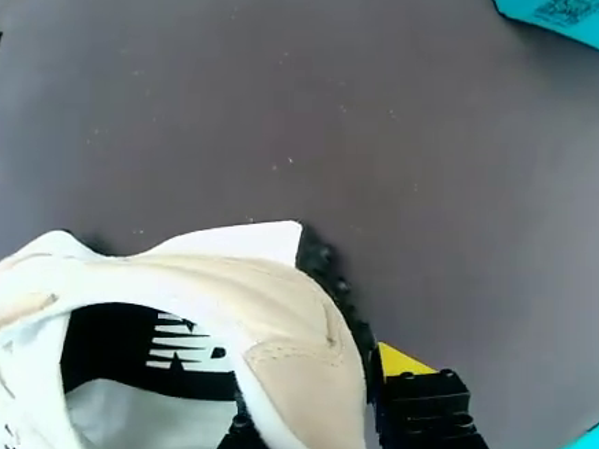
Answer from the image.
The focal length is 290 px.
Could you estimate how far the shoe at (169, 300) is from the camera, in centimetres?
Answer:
7.4
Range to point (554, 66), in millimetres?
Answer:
121
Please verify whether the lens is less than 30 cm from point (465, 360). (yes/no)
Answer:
yes
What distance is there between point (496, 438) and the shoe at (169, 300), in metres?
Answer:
0.255
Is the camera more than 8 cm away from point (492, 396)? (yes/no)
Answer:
yes
